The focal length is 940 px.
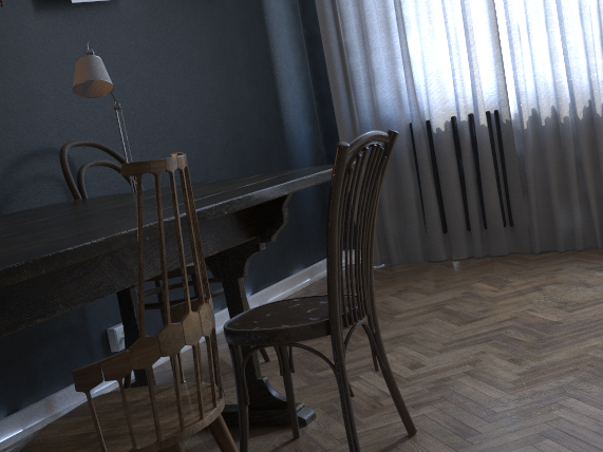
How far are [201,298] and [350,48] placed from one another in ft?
11.3

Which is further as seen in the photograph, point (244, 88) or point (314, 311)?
point (244, 88)

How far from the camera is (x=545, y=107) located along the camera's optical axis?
14.7ft

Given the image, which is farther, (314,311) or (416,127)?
(416,127)

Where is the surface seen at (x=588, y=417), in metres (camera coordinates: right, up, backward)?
(0.74, -0.49, -2.35)

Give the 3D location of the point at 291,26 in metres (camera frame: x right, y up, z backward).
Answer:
(-0.05, 1.07, -5.13)

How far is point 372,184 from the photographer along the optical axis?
7.45 ft

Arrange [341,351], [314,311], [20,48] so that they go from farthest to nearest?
[20,48] > [314,311] > [341,351]

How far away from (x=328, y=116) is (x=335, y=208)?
3.20 meters

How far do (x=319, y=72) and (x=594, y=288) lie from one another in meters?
2.17

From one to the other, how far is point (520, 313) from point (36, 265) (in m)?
2.35

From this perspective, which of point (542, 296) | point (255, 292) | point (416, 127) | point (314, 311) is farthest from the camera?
point (416, 127)

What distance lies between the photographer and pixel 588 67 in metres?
4.35

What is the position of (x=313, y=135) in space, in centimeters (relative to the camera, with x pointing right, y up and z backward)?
(7, 50, -522)

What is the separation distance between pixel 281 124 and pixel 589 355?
2.48m

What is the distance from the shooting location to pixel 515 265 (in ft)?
14.6

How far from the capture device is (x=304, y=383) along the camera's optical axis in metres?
3.13

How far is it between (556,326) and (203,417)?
1.88 metres

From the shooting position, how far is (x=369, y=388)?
9.68ft

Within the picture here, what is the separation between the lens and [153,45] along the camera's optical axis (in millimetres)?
4030

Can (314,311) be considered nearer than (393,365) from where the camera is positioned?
Yes

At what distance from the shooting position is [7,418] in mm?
3095

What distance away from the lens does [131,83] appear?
387 centimetres
